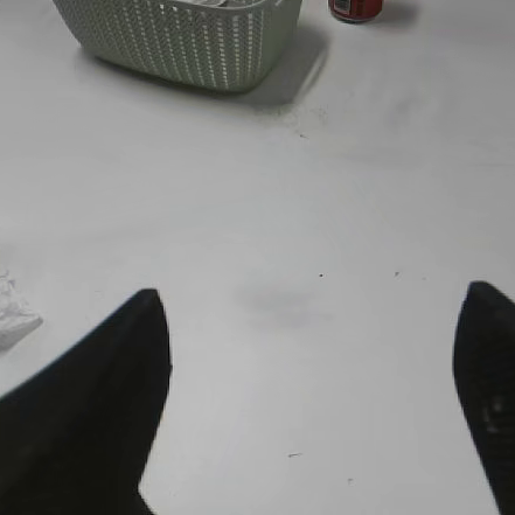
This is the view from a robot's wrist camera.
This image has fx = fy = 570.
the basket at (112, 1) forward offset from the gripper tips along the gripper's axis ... 0.353m
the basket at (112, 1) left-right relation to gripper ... left
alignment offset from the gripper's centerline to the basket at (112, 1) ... 0.142m to the left and 0.040m up
